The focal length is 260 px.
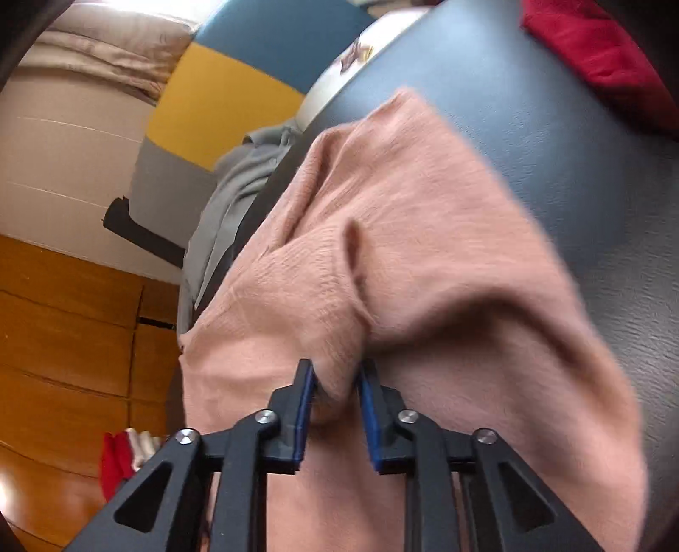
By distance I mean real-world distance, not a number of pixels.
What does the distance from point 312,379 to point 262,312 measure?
0.216 ft

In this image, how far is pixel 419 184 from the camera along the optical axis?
116 mm

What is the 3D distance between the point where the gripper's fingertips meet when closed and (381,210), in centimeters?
8.3

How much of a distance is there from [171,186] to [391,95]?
91.0 centimetres

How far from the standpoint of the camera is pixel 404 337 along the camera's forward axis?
10.7cm

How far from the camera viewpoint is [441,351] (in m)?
0.10

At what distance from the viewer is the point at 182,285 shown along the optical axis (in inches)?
34.77

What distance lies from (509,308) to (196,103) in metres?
0.93

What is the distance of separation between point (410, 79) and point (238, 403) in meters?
0.31

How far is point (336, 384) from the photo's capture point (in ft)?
0.35

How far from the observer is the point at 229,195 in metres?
0.64

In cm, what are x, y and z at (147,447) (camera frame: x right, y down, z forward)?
(-44.4, 35.9, 40.7)

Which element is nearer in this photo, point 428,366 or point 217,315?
point 428,366

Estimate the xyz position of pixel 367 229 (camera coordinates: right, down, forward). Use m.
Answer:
(0.016, -0.034, 0.133)

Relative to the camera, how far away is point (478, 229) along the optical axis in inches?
3.64

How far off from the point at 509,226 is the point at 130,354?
4.679ft

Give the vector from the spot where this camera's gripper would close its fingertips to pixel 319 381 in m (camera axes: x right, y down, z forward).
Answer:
(-0.009, 0.002, -0.019)

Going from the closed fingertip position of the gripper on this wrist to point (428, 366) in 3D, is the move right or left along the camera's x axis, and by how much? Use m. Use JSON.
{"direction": "right", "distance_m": 0.038}

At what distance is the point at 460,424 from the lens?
0.289ft

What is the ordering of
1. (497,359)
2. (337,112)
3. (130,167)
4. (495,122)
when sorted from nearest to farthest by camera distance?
1. (497,359)
2. (495,122)
3. (337,112)
4. (130,167)

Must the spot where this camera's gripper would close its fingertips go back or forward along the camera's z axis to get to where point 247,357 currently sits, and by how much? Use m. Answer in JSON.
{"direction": "forward", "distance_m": 0.040}

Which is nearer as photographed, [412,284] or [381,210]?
[412,284]

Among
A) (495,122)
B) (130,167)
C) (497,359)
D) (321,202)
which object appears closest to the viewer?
(497,359)

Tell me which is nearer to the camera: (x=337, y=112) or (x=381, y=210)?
(x=381, y=210)

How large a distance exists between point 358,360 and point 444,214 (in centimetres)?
7.4

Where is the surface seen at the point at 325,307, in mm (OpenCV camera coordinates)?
(-5, 6, 113)

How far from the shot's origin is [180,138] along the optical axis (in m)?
0.64
